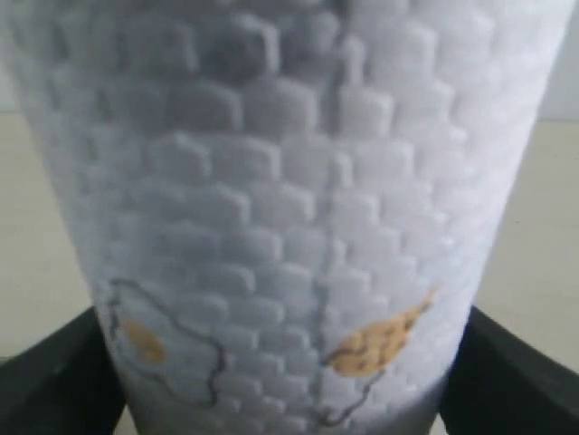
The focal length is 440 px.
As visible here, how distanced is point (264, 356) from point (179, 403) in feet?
0.054

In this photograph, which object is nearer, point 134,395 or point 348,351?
point 348,351

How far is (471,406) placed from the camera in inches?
3.34

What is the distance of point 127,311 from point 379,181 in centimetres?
4.1

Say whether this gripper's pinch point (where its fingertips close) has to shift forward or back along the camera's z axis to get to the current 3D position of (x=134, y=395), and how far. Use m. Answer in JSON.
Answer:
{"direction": "back", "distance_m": 0.039}

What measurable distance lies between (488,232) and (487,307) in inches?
9.86

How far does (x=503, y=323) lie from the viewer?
0.275 metres

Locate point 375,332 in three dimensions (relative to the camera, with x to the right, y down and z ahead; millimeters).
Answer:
(12, 18, 60)

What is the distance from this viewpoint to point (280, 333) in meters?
0.058

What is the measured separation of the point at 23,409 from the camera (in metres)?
0.063

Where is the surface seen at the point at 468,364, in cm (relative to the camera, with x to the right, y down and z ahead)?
(3.4, 3.1, 8.4)

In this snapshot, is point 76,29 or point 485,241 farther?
point 485,241

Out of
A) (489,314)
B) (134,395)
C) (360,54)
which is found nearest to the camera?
(360,54)

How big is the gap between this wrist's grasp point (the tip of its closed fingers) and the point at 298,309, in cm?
6.8

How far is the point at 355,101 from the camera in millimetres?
39

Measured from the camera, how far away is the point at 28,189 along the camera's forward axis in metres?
0.405

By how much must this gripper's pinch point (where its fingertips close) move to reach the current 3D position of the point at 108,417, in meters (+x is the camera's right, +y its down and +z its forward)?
(-0.035, 0.011, -0.032)

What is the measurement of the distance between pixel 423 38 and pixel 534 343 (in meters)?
0.280

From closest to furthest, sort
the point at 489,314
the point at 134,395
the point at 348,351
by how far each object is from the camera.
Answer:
the point at 348,351
the point at 134,395
the point at 489,314

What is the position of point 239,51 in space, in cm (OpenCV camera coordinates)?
(-0.4, -1.2, 3.6)

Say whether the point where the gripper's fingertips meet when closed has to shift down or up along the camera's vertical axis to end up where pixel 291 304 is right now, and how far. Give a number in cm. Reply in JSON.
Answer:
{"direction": "up", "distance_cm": 1.9}

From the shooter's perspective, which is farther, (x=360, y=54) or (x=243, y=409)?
(x=243, y=409)

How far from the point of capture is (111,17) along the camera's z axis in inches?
1.44

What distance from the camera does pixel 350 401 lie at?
0.068 metres

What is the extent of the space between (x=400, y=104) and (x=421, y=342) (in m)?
0.042

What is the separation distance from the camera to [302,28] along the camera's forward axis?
0.114ft

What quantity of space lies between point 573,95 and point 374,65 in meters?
0.518
